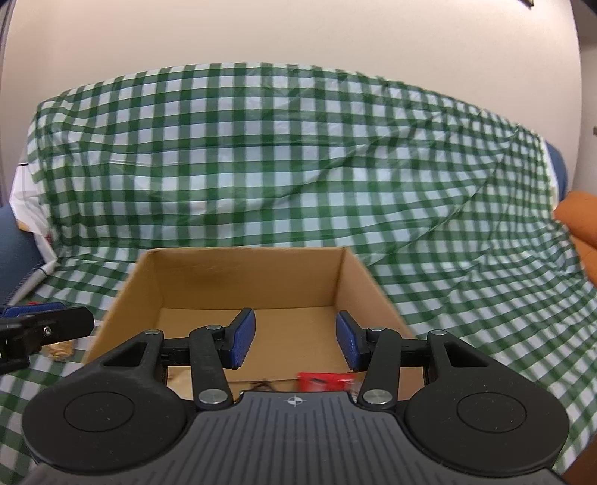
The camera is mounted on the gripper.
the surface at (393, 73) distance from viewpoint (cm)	69
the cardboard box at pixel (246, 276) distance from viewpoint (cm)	38
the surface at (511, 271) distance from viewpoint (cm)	60
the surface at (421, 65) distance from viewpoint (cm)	68
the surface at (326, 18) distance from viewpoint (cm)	59
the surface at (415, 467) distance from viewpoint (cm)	4
